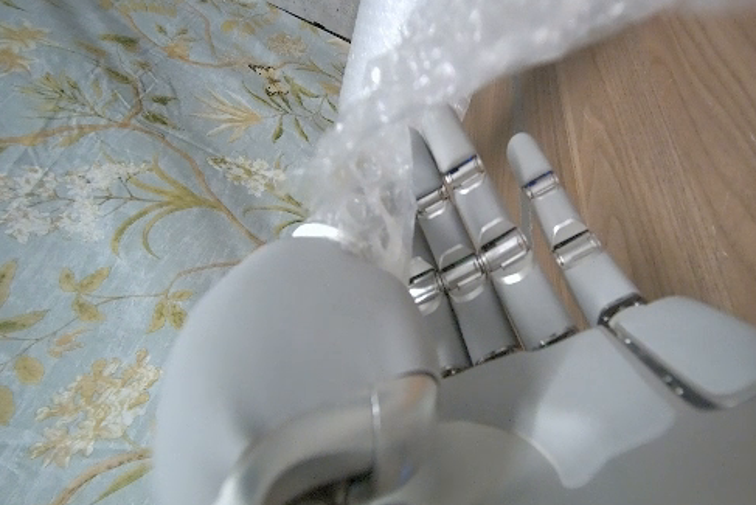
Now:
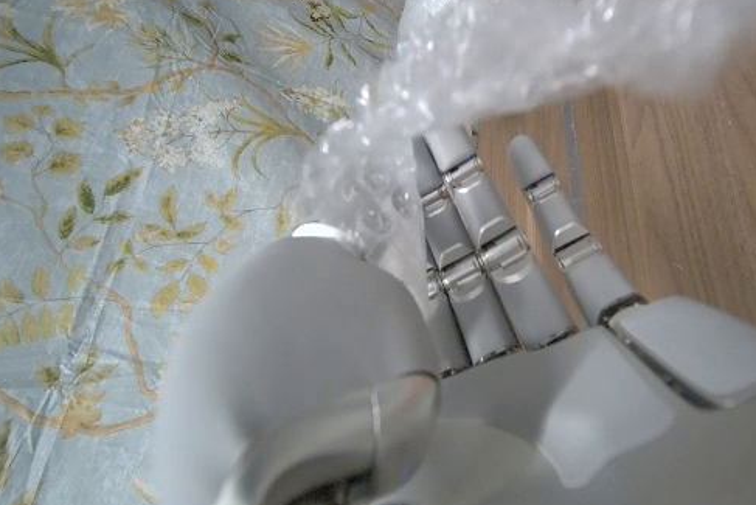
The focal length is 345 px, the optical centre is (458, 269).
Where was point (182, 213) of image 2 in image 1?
[15, 296]
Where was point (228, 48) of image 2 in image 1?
[155, 110]
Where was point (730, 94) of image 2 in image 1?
[719, 217]
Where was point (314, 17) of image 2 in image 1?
[270, 92]
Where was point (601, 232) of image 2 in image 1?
hidden
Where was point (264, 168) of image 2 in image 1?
[157, 245]
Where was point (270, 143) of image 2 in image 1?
[175, 216]
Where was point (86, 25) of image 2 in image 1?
out of view
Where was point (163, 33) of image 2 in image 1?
[73, 85]
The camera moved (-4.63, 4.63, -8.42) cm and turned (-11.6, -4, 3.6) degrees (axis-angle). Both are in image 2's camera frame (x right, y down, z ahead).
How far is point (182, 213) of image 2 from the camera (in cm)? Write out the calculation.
Same point in image 1: (15, 296)
Lens distortion: small
Without the rotation = (15, 296) rotated by (11.6, 4, -3.6) degrees = (75, 251)
Parallax in x = 75 - 182 = -107 px
Pixels from centre = 75 - 458 = -383 px
Depth = (focal length × move right - pixels from centre × move ahead) / parallax = (345 × (-4.63) - (-383) × (-8.42)) / (-107) = (-1597.35 - 3224.86) / (-107) = -4822.21 / (-107) = 45.1 cm
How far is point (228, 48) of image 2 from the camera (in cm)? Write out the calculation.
Same point in image 1: (155, 110)
Lens distortion: small, but non-square pixels can throw off triangulation
Depth by eye ≈ 56.8 cm
